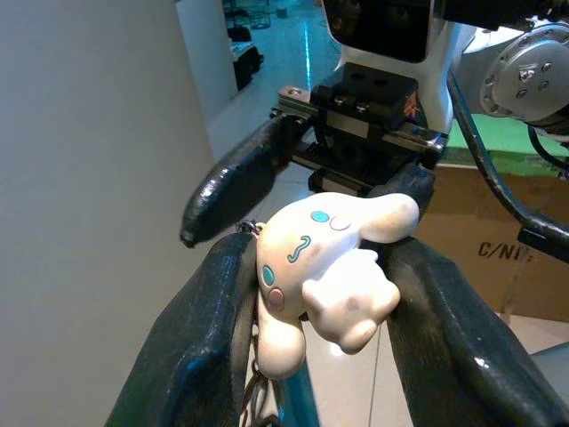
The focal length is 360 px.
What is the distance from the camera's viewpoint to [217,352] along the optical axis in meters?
0.06

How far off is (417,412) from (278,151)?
11.5cm

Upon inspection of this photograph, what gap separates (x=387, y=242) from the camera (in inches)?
3.48

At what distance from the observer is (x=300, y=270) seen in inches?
3.23

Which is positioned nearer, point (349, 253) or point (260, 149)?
point (349, 253)

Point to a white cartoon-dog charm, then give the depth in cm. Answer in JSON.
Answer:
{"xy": [324, 267], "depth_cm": 8.3}

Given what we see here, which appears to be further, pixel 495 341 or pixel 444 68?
pixel 444 68

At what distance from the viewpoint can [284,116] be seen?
160 millimetres

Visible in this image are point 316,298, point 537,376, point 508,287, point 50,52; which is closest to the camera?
point 537,376

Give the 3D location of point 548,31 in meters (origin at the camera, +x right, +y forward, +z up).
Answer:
(0.137, 0.191, 0.096)

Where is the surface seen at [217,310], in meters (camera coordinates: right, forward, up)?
(-0.013, 0.066, -0.017)

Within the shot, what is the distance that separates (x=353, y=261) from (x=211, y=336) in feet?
0.12

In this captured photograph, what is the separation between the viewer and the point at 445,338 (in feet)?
0.21

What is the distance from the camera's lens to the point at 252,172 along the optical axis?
0.15 metres

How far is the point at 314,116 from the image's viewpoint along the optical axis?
155mm

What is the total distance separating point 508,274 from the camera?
0.87 m

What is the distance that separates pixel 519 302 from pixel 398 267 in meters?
1.02
